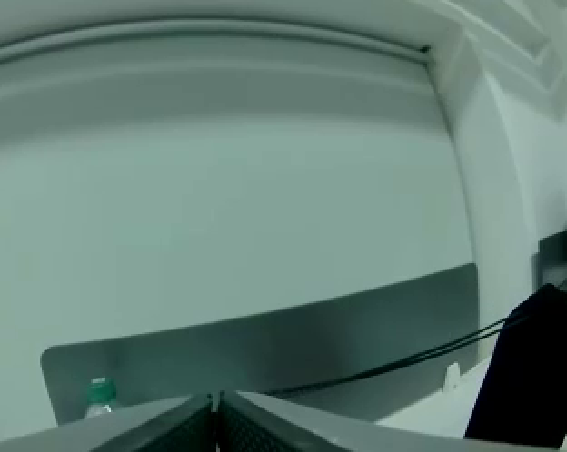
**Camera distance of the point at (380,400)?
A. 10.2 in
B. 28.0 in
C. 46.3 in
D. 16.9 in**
D

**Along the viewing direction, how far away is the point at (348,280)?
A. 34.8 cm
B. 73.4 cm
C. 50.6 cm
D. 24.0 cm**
B

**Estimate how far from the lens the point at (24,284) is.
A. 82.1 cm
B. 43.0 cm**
B

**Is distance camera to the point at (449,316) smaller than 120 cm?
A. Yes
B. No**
A

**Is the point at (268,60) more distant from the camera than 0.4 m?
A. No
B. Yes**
B

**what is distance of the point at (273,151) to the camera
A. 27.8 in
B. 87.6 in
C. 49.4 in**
A

